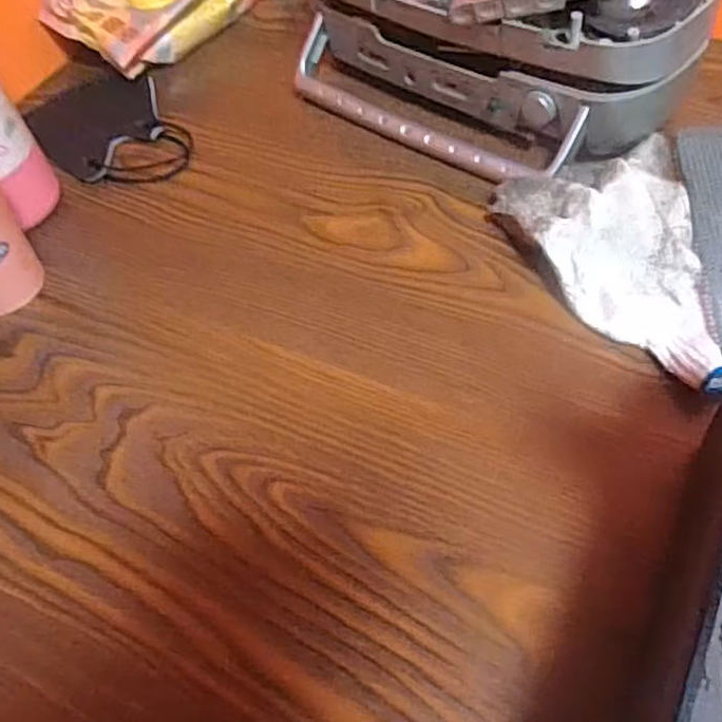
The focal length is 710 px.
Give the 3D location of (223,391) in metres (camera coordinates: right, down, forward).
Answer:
(-0.074, 0.017, 0.388)

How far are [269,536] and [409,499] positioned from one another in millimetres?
68

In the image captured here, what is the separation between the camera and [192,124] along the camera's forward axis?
0.529 metres

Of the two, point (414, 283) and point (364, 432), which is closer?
point (364, 432)

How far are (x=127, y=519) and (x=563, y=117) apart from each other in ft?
1.114

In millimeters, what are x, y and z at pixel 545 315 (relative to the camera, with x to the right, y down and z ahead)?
(101, -25, 384)

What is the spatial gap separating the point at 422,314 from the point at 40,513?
0.221 metres

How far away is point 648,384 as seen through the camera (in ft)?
1.150

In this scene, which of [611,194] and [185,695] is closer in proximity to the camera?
[185,695]

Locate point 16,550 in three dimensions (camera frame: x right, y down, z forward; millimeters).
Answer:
(-164, 91, 346)

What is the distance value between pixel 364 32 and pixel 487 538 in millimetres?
356

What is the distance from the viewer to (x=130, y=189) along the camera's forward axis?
0.495 meters

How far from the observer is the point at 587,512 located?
1.047 feet

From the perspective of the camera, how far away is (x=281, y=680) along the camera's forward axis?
11.53 inches

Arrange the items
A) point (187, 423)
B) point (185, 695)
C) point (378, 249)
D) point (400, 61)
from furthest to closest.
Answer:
point (400, 61) → point (378, 249) → point (187, 423) → point (185, 695)

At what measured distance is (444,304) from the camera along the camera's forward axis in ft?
1.321

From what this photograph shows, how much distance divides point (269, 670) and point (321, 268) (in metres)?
0.231

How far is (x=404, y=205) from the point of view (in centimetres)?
45.1

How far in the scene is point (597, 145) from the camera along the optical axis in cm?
43.9

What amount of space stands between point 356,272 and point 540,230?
111 mm

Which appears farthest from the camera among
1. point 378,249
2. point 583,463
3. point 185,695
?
point 378,249

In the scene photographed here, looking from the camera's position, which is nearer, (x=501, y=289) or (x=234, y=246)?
(x=501, y=289)

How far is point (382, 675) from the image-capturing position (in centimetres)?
29.1
